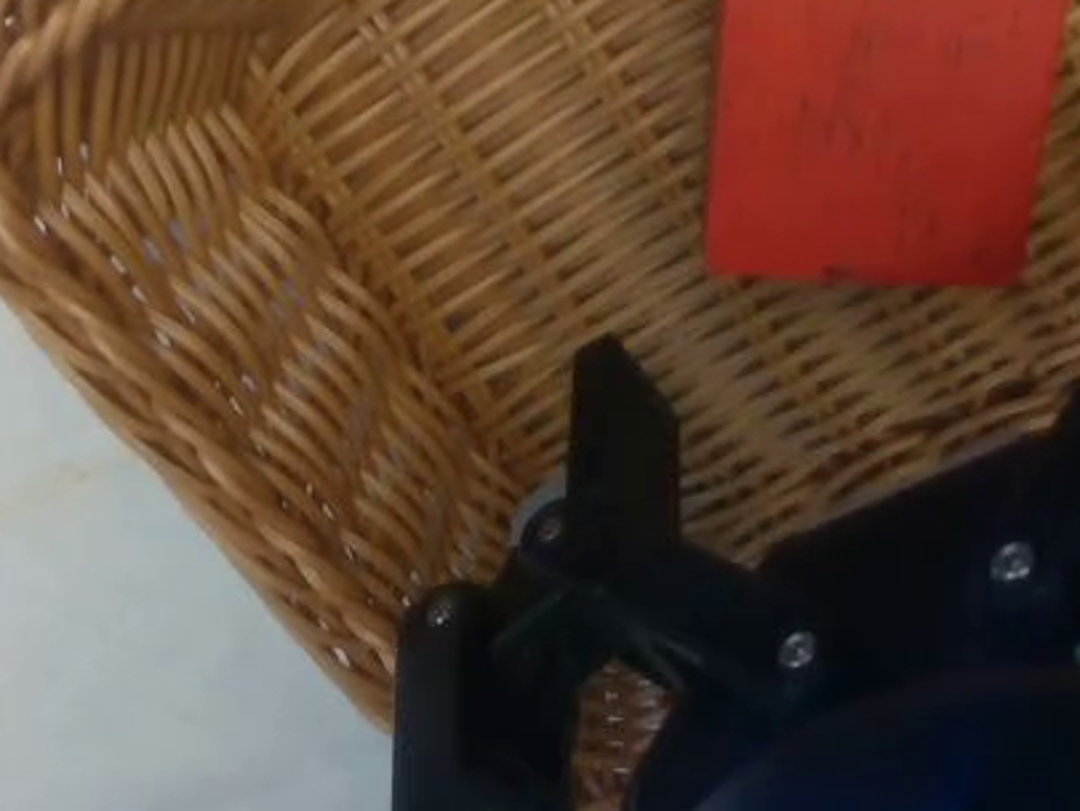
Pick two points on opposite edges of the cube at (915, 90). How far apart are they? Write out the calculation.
Actual span ~ 5.0 cm
Endpoints: (715, 80), (1048, 98)
Apparent span = sqrt((1048 - 715)**2 + (98 - 80)**2) = 333 px
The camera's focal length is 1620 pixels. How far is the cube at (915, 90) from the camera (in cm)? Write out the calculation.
Distance from the camera = focal length * actual span / apparent span = 1620 * 5.0 / 333 = 24.3 cm
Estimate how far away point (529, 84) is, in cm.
28.9
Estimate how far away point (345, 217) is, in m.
0.30
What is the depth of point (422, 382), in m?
0.31
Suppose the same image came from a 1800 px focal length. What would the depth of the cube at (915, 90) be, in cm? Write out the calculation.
Distance from the camera = focal length * actual span / apparent span = 1800 * 5.0 / 333 = 27.0 cm
